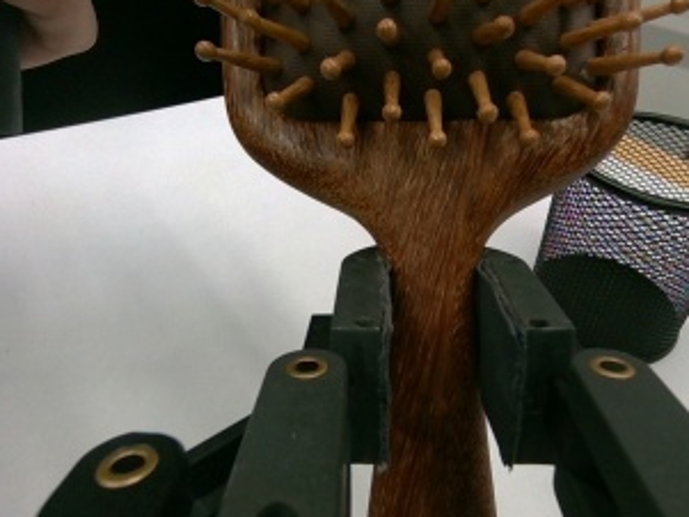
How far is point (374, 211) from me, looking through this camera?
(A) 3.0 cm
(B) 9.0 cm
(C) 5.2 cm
B

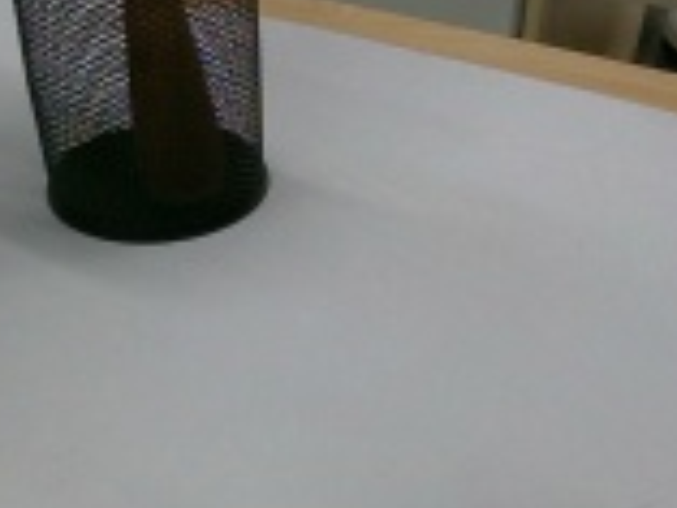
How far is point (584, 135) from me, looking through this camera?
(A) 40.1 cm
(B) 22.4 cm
A

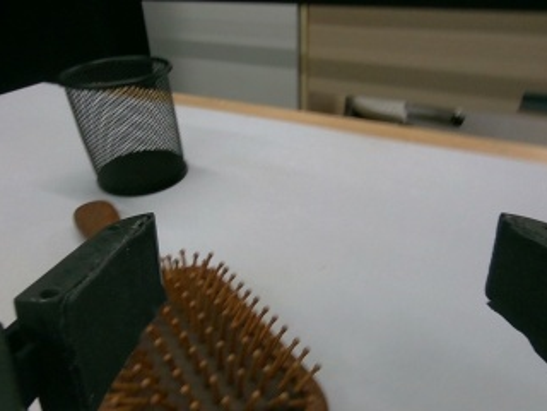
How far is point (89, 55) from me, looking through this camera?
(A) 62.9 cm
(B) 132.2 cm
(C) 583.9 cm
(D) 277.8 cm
B

